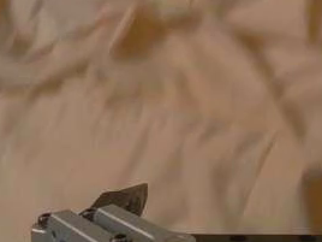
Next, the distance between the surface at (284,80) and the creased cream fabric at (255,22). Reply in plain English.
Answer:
About 0.05 m apart.
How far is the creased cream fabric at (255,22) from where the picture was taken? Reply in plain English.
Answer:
Roughly 0.28 m from the viewpoint.
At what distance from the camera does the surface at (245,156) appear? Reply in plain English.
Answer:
Close to 0.26 m.
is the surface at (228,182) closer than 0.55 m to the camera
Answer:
Yes.
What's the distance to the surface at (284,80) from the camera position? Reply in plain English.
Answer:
Approximately 0.26 m.
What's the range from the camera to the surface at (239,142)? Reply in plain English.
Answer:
I'd say 0.26 m.
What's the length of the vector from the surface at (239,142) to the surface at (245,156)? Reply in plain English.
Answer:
Straight line: 0.01 m.
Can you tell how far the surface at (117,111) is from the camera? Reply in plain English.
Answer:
I'd say 0.34 m.
